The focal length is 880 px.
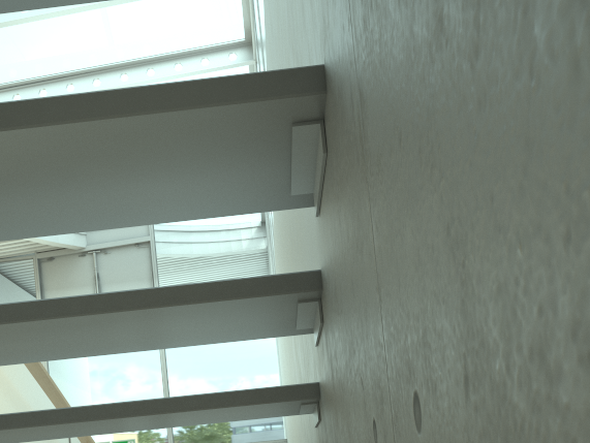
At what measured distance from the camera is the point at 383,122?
74 cm

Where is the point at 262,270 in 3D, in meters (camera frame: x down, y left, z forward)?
(0.80, 0.53, 14.84)

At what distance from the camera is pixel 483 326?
441 mm

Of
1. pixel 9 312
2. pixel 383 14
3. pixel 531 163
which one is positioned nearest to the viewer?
pixel 531 163

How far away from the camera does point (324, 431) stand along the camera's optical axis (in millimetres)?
2010

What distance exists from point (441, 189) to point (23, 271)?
49.3 feet

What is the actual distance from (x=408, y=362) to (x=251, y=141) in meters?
0.73

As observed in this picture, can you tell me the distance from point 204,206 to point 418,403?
1021mm

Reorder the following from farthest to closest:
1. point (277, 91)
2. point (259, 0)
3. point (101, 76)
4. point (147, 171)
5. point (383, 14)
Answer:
1. point (101, 76)
2. point (259, 0)
3. point (147, 171)
4. point (277, 91)
5. point (383, 14)

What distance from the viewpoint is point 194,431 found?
1406 centimetres

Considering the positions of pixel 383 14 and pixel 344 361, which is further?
pixel 344 361

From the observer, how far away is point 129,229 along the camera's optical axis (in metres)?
15.0

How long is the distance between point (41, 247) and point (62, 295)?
2.79 ft

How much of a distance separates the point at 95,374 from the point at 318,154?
1358 cm

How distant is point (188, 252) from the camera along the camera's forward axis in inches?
587

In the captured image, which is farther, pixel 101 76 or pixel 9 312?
pixel 101 76

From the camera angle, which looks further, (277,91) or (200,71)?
(200,71)

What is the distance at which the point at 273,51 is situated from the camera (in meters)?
3.27

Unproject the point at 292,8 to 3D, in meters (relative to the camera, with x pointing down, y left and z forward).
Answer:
(-0.40, 0.01, 1.87)

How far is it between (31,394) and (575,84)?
505cm

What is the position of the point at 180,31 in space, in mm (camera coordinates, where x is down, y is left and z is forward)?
(-1883, 1195, 9765)

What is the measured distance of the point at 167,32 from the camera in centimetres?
973

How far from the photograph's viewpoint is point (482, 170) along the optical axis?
1.42 feet
